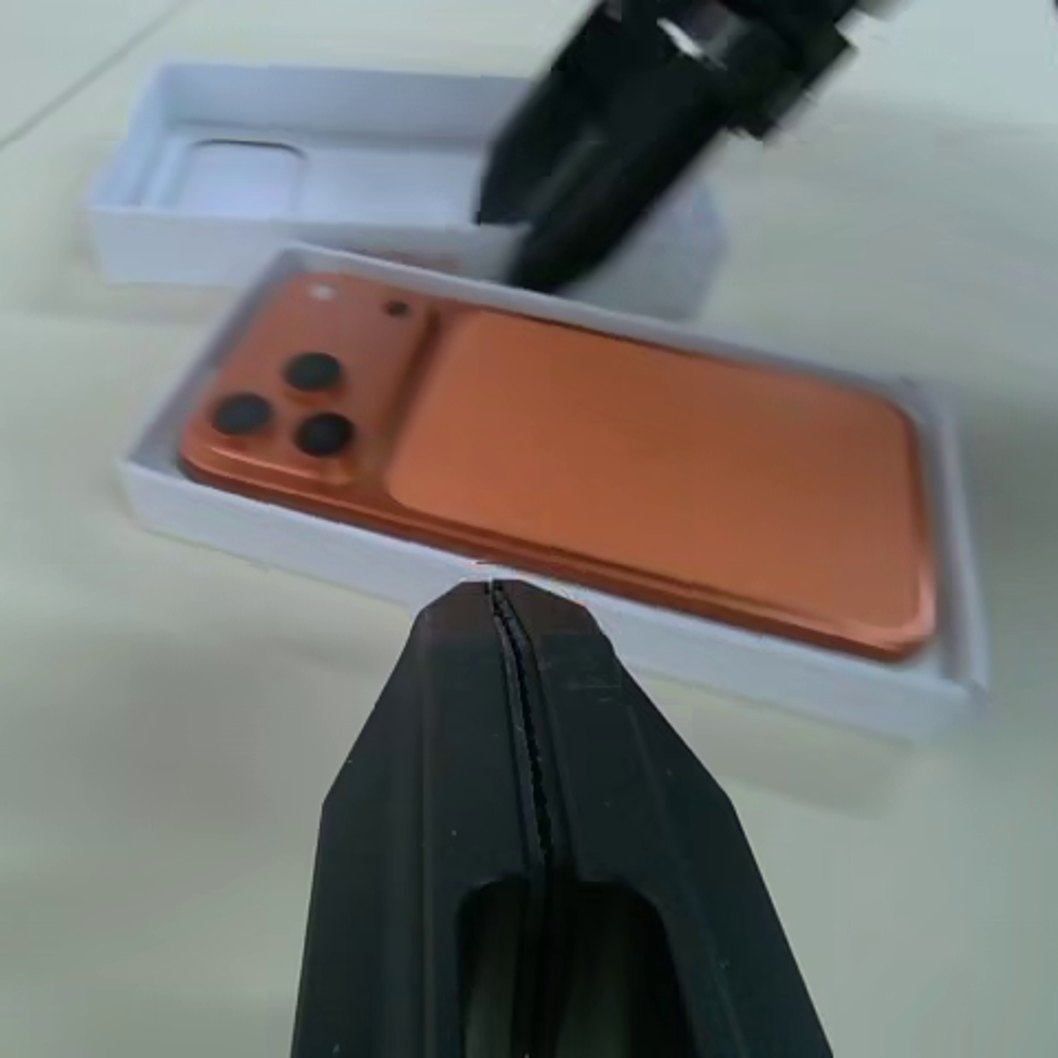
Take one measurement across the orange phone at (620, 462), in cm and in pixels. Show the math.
Real size ≈ 15.7 cm
Edge pixels: (226, 364), (926, 539)
Apparent size = √((926 − 226)² + (539 − 364)²) = 722 px
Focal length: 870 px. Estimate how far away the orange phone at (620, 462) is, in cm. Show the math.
Depth = focal length × real size / apparent size = 870 × 15.7 / 722 = 18.9 cm
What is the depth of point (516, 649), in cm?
7.5
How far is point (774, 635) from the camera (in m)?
0.168
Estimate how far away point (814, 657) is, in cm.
16.5
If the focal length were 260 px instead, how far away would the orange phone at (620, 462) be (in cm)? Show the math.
Depth = focal length × real size / apparent size = 260 × 15.7 / 722 = 5.7 cm
